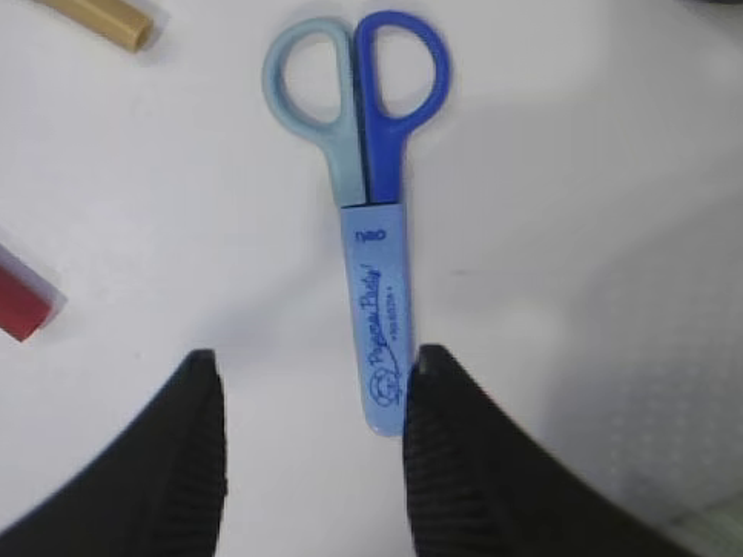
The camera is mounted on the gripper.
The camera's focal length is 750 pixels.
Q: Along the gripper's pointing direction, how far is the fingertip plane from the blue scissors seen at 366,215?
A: 95 millimeters.
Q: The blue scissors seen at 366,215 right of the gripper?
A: Yes.
